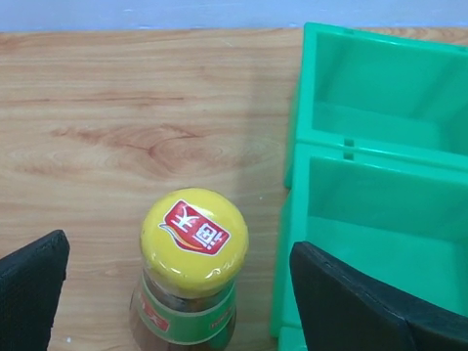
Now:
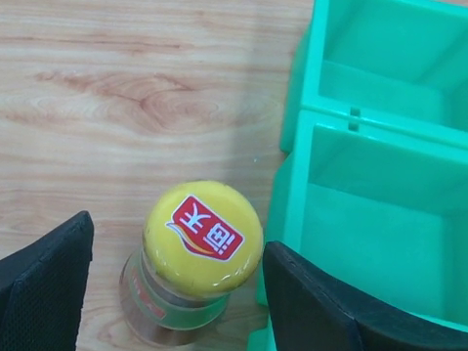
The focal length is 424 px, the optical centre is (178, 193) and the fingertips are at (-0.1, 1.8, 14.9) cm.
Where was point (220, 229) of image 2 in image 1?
[208, 228]
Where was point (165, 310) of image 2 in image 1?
[168, 319]
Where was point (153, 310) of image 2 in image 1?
[158, 322]
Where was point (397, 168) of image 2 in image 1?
[397, 194]
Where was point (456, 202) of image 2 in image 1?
[463, 226]
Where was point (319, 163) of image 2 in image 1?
[320, 195]
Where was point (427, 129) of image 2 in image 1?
[421, 154]
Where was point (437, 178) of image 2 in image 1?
[438, 202]
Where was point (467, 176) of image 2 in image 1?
[467, 197]
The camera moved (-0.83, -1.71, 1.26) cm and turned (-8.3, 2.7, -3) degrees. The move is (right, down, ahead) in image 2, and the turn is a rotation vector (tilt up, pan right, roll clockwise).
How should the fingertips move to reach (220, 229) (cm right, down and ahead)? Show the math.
Same point in image 1: (208, 228)
Lens distortion: small
With the camera's turn undone = (208, 228) rotated by (8.3, -2.7, 3) degrees = (188, 167)
Shift in y = 167 - 229 = -62 px
Pixels from centre = 167 - 193 = -26 px
Depth = (focal length × move down - pixels from centre × move ahead) / shift = (424 × (-1.71) - (-26) × 1.26) / (-62) = (-725.04 - (-32.76)) / (-62) = -692.28 / (-62) = 11.2 cm
Right of the camera = (x - centre x) × depth / focal length = (220 - 178) × 11.2 / 424 = 1.1 cm
Down from the camera = (y - centre y) × depth / focal length = (229 - 193) × 11.2 / 424 = 1.0 cm
Offset = (right, down, depth) - fingertips = (1.1, 1.0, 11.2) - (-0.1, 1.8, 14.9) = (1.2, -0.8, -3.7) cm
Is that point where the fingertips would close? no
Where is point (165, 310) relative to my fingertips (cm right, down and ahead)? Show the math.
Same point in image 1: (168, 319)
Lens distortion: small
With the camera's turn undone = (168, 319) rotated by (8.3, -2.7, 3) degrees = (144, 254)
Shift in y = 254 - 310 = -56 px
Pixels from centre = 254 - 193 = 61 px
Depth = (focal length × move down - pixels from centre × move ahead) / shift = (424 × (-1.71) - 61 × 1.26) / (-56) = (-725.04 - 76.86) / (-56) = -801.9 / (-56) = 14.3 cm
Right of the camera = (x - centre x) × depth / focal length = (165 - 178) × 14.3 / 424 = -0.4 cm
Down from the camera = (y - centre y) × depth / focal length = (310 - 193) × 14.3 / 424 = 3.9 cm
Offset = (right, down, depth) - fingertips = (-0.4, 3.9, 14.3) - (-0.1, 1.8, 14.9) = (-0.3, 2.1, -0.6) cm
Is that point where the fingertips would close? yes
